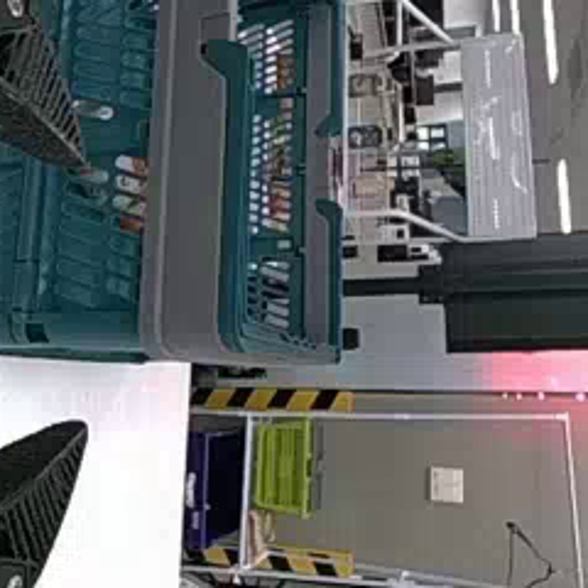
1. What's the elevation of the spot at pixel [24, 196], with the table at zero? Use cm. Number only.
9.9
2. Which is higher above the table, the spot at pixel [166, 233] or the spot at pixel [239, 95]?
spot at pixel [239, 95]
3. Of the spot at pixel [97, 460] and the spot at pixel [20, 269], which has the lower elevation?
spot at pixel [97, 460]
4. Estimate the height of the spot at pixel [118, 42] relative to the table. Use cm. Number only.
14.6
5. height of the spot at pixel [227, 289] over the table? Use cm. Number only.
23.7
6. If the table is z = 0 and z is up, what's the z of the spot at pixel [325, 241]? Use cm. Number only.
21.9
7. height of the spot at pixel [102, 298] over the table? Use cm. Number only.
15.4
